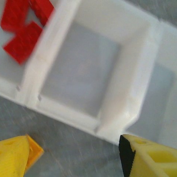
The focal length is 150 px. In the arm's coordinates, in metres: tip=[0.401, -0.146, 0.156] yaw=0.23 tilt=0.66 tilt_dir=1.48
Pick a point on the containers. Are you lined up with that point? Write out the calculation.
Containers: pixel (65, 110)
Where the gripper would land if lowered straight down: (52, 126)
Error right in the picture ≈ 0.013 m
Error up in the picture ≈ 0.023 m
Picture right, in the arm's axes = (cos(yaw), sin(yaw)) = (cos(0.23), sin(0.23)) = (0.974, 0.228)
Picture up, in the arm's axes = (-sin(yaw), cos(yaw)) = (-0.228, 0.974)
Move = error right · picture right + error up · picture up = 0.013 · (0.974, 0.228) + 0.023 · (-0.228, 0.974) = (0.007, 0.025) m
Goal = tip + move = (0.401, -0.146) + (0.007, 0.025) = (0.408, -0.121) m
Distance to move = √(0.007² + 0.025²) = 0.026 m
Lined up (within 0.02 m)? 0.026 ≥ 0.02, so no
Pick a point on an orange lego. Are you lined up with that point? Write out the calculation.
Orange lego: pixel (34, 150)
Where the gripper would land if lowered straight down: (52, 126)
Error right in the picture ≈ -0.027 m
Error up in the picture ≈ -0.031 m
Picture right, in the arm's axes = (cos(yaw), sin(yaw)) = (cos(0.23), sin(0.23)) = (0.974, 0.228)
Picture up, in the arm's axes = (-sin(yaw), cos(yaw)) = (-0.228, 0.974)
Move = error right · picture right + error up · picture up = -0.027 · (0.974, 0.228) + (-0.031) · (-0.228, 0.974) = (-0.019, -0.036) m
Goal = tip + move = (0.401, -0.146) + (-0.019, -0.036) = (0.382, -0.182) m
Distance to move = √((-0.019)² + (-0.036)²) = 0.041 m
Lined up (within 0.02 m)? 0.041 ≥ 0.02, so no
